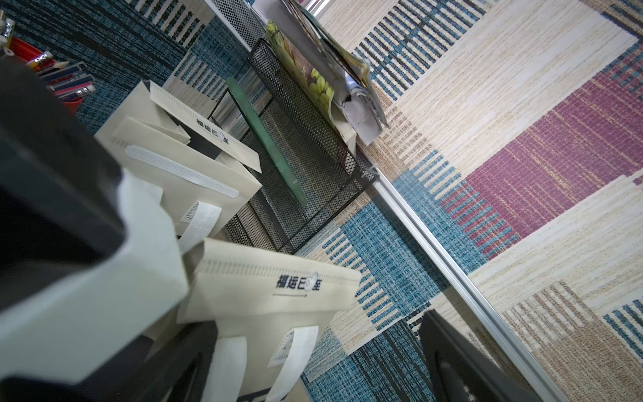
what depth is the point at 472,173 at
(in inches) 16.6
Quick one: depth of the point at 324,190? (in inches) 20.9
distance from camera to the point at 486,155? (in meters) 0.415
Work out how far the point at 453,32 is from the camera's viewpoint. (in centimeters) 44.6
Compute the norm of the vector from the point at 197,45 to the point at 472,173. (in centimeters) 60.6
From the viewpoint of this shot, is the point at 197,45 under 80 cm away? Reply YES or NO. YES
